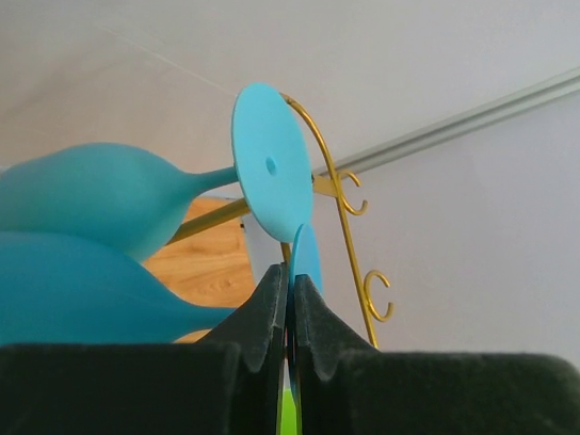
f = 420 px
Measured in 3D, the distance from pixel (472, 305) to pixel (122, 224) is 64.0 centimetres.
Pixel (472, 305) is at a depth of 69.1 centimetres.
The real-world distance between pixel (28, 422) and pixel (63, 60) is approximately 32.0 centimetres.
